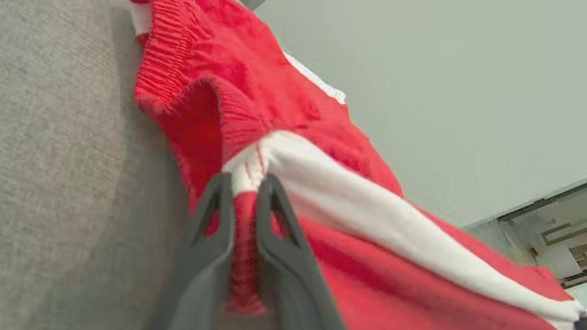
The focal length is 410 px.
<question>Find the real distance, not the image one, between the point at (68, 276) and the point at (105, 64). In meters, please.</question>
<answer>about 0.10m</answer>
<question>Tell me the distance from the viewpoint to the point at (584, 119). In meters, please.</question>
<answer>about 1.07m</answer>
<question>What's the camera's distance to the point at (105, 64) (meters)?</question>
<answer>about 0.17m</answer>
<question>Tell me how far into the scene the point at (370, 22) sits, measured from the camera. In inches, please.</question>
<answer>about 31in</answer>
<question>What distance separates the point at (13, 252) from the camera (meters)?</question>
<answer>about 0.11m</answer>
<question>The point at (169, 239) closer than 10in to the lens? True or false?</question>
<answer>true</answer>
